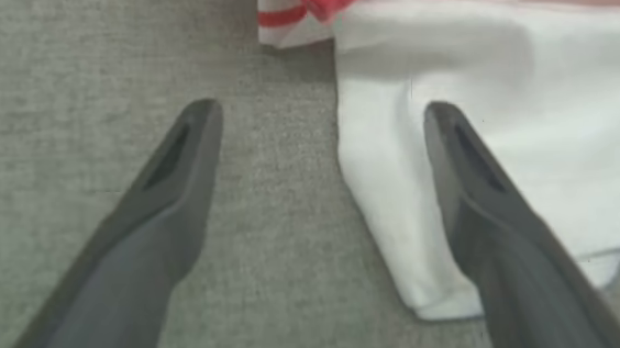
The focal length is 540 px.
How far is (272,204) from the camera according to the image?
0.118m

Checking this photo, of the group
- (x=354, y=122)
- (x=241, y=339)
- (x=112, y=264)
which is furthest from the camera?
(x=354, y=122)

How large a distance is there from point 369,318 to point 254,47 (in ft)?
0.225

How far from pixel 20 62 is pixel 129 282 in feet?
0.237

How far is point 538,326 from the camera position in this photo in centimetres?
6.8

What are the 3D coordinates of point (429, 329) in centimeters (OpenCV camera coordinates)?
(2.4, 3.1, 11.5)

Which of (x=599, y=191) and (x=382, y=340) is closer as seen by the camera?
(x=382, y=340)

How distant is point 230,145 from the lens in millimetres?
122

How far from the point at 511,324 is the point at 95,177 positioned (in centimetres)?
8.3

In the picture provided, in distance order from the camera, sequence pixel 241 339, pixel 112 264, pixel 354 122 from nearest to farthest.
pixel 112 264 < pixel 241 339 < pixel 354 122

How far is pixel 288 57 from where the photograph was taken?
13.4cm

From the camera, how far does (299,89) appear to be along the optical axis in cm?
13.1

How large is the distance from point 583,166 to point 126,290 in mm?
113

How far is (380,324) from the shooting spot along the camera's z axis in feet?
0.372

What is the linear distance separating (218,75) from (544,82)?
8.2 cm

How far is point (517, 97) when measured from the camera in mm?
134

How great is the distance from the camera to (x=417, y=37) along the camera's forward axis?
127 mm

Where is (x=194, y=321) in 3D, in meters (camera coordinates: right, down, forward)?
(-0.021, 0.027, 0.107)

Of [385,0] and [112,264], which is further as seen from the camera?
[385,0]

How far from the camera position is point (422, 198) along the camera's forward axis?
0.398 ft

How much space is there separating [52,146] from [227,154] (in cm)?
3.5

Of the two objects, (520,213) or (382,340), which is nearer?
(520,213)

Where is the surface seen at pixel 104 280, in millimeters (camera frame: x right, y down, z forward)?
(-26, 13, 72)
